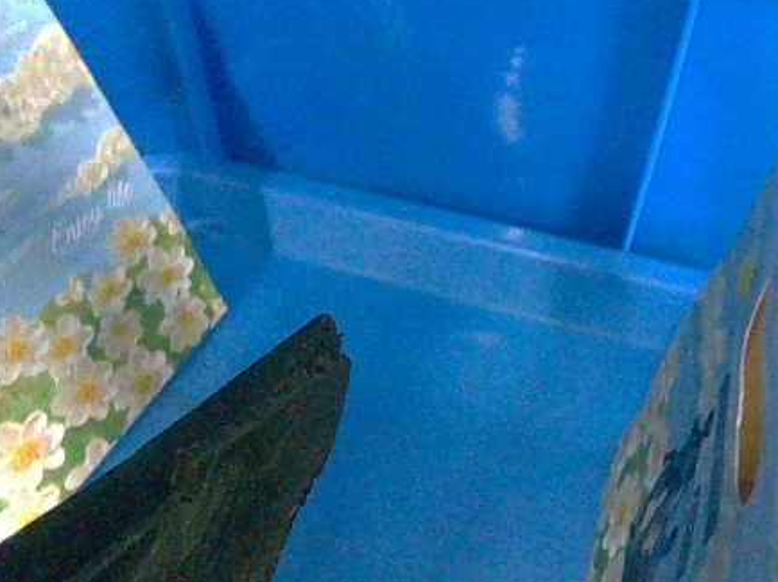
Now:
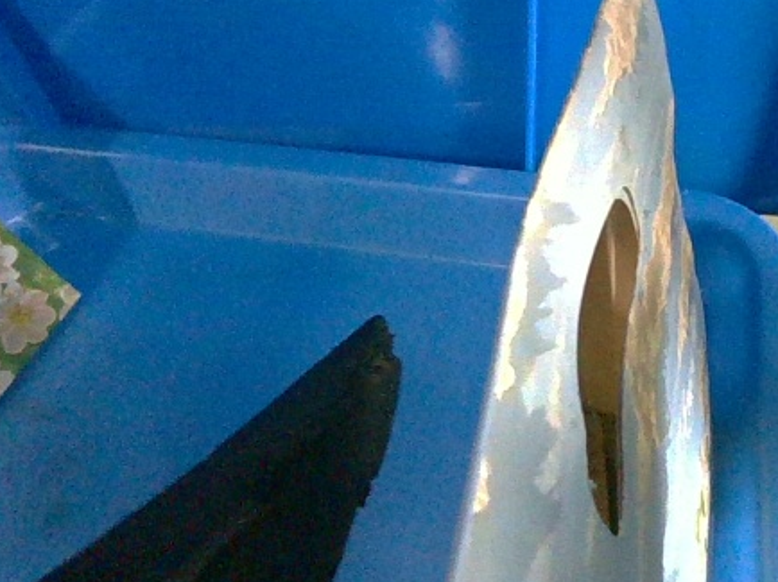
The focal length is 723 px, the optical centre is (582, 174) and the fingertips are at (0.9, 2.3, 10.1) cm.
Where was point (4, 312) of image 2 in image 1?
[175, 314]
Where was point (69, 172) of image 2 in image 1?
[227, 201]
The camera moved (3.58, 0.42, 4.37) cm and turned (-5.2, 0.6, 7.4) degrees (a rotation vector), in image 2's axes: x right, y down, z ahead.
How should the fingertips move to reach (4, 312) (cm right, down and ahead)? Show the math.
Match in image 1: (175, 314)
Lens distortion: small
Corrected for the turn = (175, 314) rotated by (5.2, -0.6, -7.4) degrees = (189, 299)
Parallax in x = 189 - 4 = 185 px
Pixels from centre = 189 - 582 = -393 px
Depth = (focal length * move right - pixels from centre * move ahead) / parallax = (723 * 3.58 - (-393) * 4.37) / 185 = (2588.34 - (-1717.41)) / 185 = 4305.75 / 185 = 23.3 cm
Right of the camera ≈ -18.9 cm
Down from the camera ≈ 4.5 cm
Offset = (right, down, depth) - fingertips = (-18.9, 4.5, 23.3) - (0.9, 2.3, 10.1) = (-19.8, 2.2, 13.2) cm
Between the fingers? no
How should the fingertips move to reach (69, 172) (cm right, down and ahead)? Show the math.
Match in image 1: (227, 201)
Lens distortion: small
Corrected for the turn = (227, 201) rotated by (5.2, -0.6, -7.4) degrees = (221, 182)
Parallax in x = 221 - 69 = 152 px
Pixels from centre = 221 - 582 = -361 px
Depth = (focal length * move right - pixels from centre * move ahead) / parallax = (723 * 3.58 - (-361) * 4.37) / 152 = (2588.34 - (-1577.57)) / 152 = 4165.91 / 152 = 27.4 cm
Right of the camera ≈ -19.7 cm
Down from the camera ≈ 0.0 cm
Offset = (right, down, depth) - fingertips = (-19.7, 0.0, 27.4) - (0.9, 2.3, 10.1) = (-20.6, -2.3, 17.3) cm
Between the fingers? no
